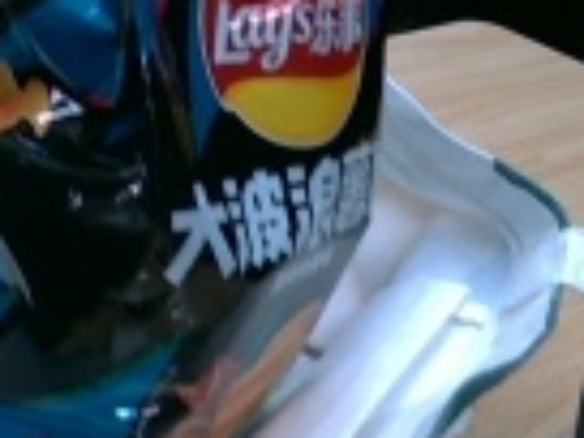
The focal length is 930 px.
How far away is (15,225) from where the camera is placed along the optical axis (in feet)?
0.69

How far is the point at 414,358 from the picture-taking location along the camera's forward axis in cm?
29.0

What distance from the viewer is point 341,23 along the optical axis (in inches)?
9.65

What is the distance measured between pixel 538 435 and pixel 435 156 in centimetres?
11.4

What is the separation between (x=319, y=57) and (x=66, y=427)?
10.9cm

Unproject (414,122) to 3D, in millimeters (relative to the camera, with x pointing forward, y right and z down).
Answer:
(358, 43, -34)

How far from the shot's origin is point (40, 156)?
20.8cm

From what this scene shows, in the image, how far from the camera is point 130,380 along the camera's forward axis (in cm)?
21.3

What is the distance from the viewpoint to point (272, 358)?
26.0 cm

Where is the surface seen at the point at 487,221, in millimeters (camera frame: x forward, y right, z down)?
(348, 67, 2)

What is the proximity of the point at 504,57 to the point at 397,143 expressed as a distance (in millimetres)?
345

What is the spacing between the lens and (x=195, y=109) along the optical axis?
21.5 cm

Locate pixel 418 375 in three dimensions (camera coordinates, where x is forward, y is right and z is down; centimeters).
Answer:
(28.4, 3.7, 4.7)

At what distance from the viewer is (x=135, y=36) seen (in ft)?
0.67

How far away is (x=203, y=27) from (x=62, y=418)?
97 millimetres

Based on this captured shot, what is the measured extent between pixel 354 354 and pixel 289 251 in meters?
0.07

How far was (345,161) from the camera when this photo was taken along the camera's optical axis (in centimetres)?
25.2
